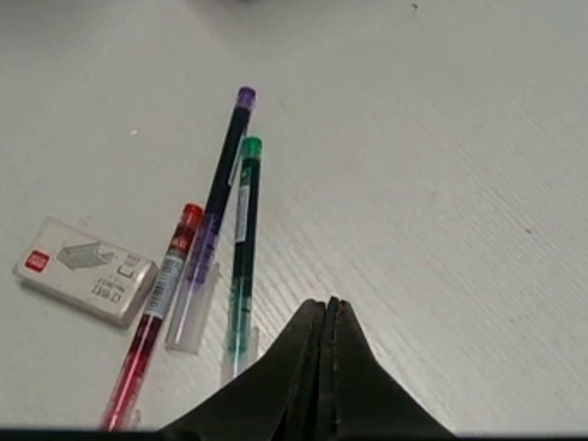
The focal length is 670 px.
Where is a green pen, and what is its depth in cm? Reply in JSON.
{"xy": [246, 230], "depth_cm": 32.3}
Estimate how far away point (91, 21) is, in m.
0.369
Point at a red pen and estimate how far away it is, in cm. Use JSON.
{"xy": [160, 316], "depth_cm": 30.2}
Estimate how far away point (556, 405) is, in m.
0.314
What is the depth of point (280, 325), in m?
0.314
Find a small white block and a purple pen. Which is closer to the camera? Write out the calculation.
Small white block: pixel (86, 271), depth: about 29.7 cm
Purple pen: pixel (220, 186), depth: about 33.3 cm
Compare the depths: 29.7 < 33.3
Closer to the camera: small white block
